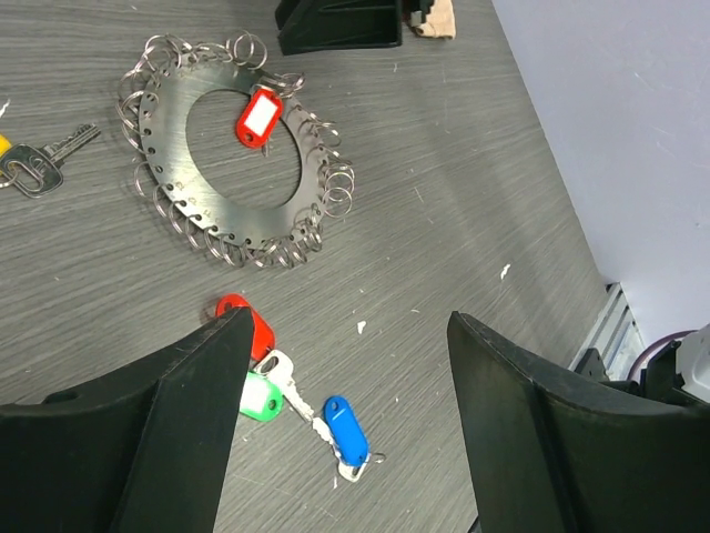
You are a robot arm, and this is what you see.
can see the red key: Y
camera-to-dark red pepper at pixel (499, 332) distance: no dark red pepper in this image
